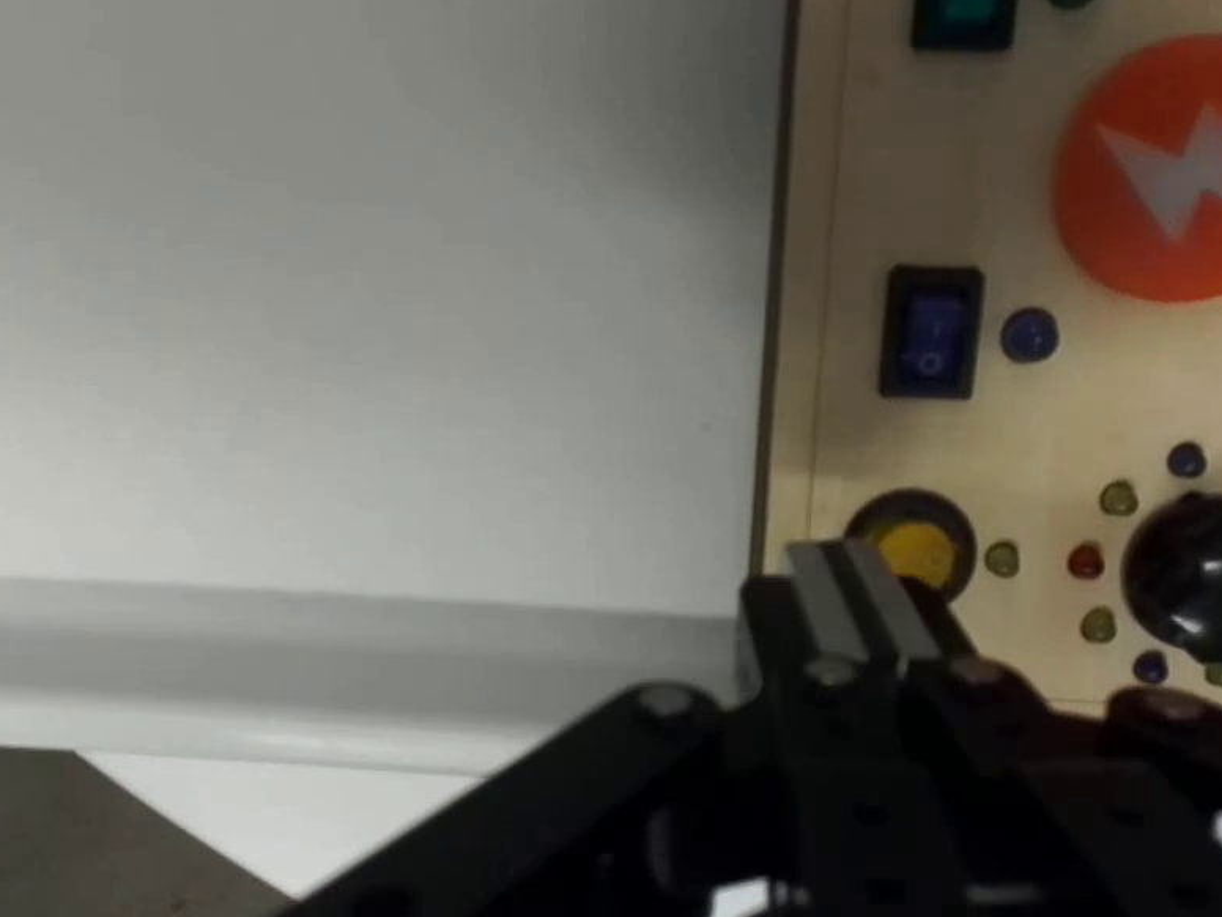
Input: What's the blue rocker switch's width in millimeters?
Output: around 16 millimeters
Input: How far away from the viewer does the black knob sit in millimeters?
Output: around 188 millimeters
